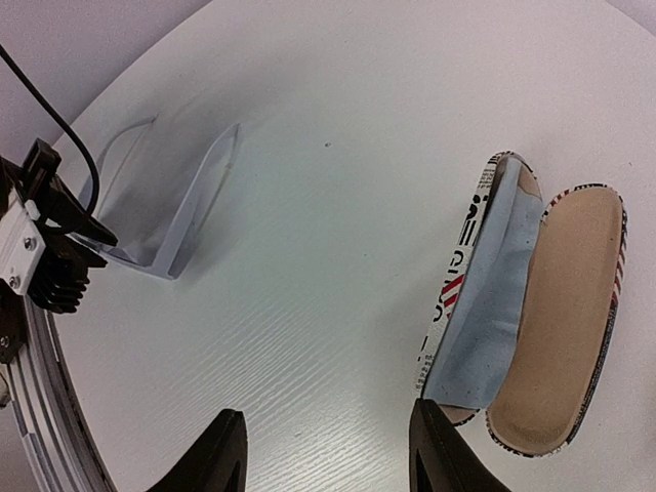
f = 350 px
Input: How much distance separates the camera from the light-blue cloth at (482, 319)? A rough figure will do.
Output: around 184 mm
Input: Who's closer to the camera, the spot at (559, 159) or the stripe-patterned case at (563, 319)?
Output: the stripe-patterned case at (563, 319)
Input: Who's closer to the camera, the spot at (18, 275) or the spot at (62, 424)?
Output: the spot at (18, 275)
Input: Estimate the camera's range to the spot at (478, 244). A rough figure will do.
Output: around 169 mm
Input: camera to the spot at (437, 156) distance pls
A rough figure will do.
Output: around 240 mm
